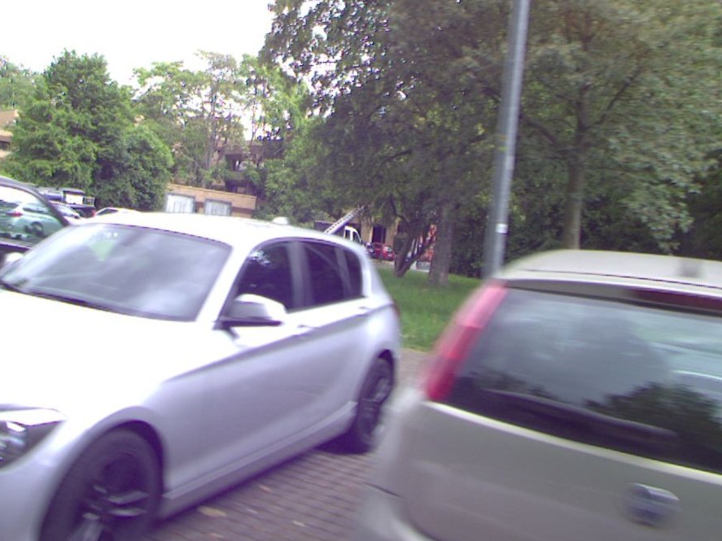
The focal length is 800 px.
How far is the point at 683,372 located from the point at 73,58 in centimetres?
4686

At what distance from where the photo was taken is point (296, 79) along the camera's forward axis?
24.3 metres

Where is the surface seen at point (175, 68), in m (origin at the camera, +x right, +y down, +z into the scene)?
(-17.87, -18.63, 74.69)

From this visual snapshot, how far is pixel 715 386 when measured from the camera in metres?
4.11

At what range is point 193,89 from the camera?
7345cm

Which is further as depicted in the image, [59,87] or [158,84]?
[158,84]

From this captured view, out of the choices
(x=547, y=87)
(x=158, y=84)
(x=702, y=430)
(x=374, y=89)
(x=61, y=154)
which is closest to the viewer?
(x=702, y=430)

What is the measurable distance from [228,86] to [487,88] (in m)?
59.1

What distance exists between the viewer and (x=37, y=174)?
4356 centimetres

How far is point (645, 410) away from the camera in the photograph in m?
3.36

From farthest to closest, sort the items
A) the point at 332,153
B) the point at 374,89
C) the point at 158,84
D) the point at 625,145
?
the point at 158,84, the point at 332,153, the point at 374,89, the point at 625,145

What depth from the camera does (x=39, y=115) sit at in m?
43.6

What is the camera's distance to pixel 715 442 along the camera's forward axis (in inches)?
159

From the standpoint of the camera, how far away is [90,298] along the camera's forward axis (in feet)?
13.4

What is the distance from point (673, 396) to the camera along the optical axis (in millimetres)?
4097

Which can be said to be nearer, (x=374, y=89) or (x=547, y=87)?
(x=547, y=87)

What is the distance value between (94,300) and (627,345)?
2.45 m

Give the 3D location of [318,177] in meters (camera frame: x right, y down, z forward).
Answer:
(-1.38, -2.75, 24.72)

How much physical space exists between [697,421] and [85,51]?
155 feet

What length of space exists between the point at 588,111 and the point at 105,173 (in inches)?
1550

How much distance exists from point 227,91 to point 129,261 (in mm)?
67117

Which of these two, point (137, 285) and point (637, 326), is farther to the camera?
point (137, 285)

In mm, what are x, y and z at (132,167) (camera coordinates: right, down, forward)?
(-14078, -6098, 47555)
